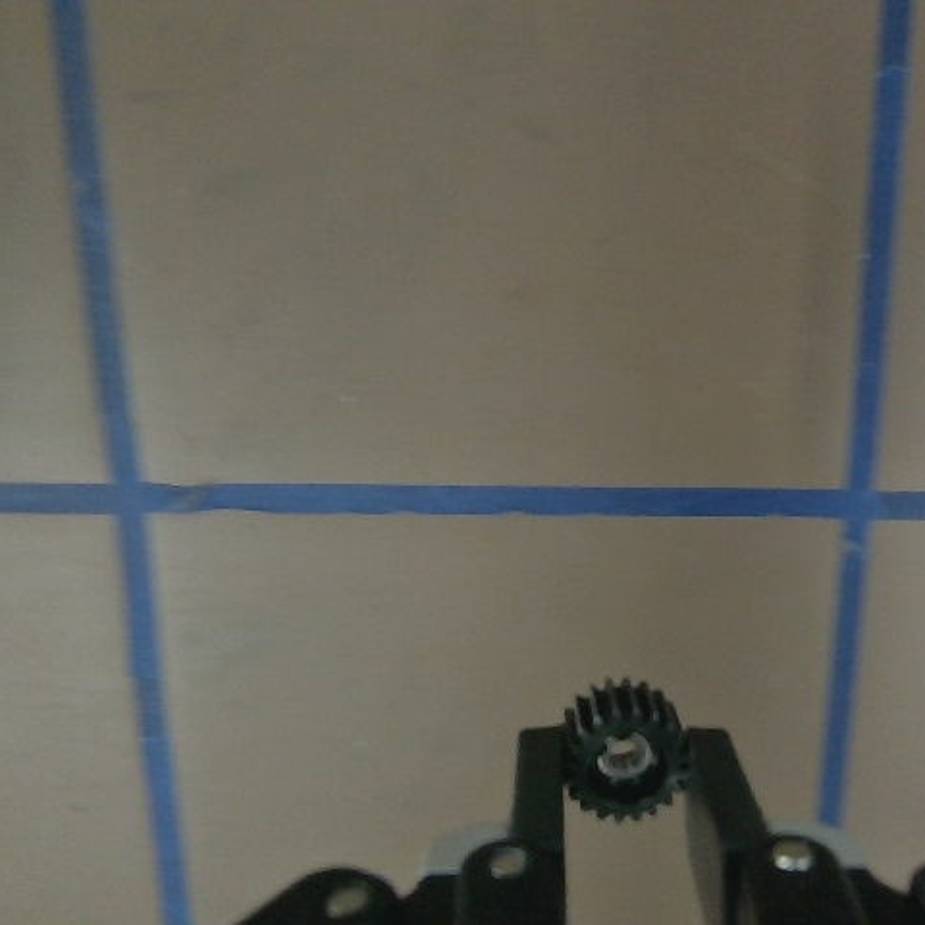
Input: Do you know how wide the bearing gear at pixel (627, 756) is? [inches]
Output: Probably around 0.8 inches.
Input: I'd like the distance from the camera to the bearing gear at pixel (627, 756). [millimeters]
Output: It's about 151 millimeters away.
